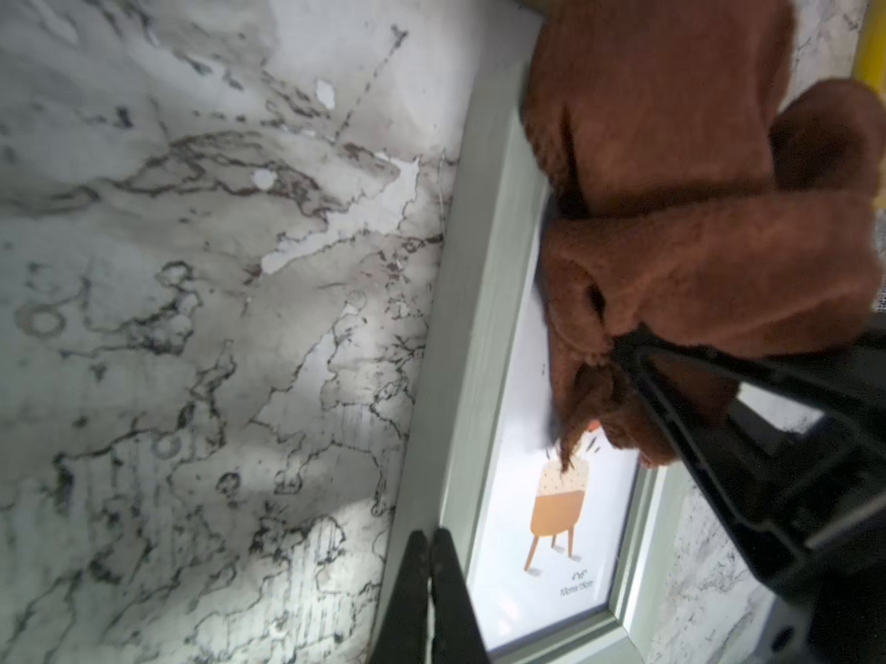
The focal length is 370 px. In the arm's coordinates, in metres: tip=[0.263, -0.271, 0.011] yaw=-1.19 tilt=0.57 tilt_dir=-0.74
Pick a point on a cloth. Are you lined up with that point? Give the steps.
Cloth: at (682, 230)
Going straight down, the gripper lands at: (402, 526)
Error right in the image ≈ 0.044 m
Error up in the image ≈ 0.073 m
Image right, in the arm's axes = (cos(yaw), sin(yaw)) = (cos(-1.19), sin(-1.19)) = (0.372, -0.928)
Image up, in the arm's axes = (-sin(yaw), cos(yaw)) = (0.928, 0.372)
Move = error right × image right + error up × image up = 0.044 × (0.372, -0.928) + 0.073 × (0.928, 0.372) = (0.084, -0.014) m
Target = tip + move = (0.263, -0.271) + (0.084, -0.014) = (0.347, -0.285) m
Distance to move = √(0.084² + (-0.014)²) = 0.085 m
Lined up (within 0.02 m)? 0.085 ≥ 0.02, so no
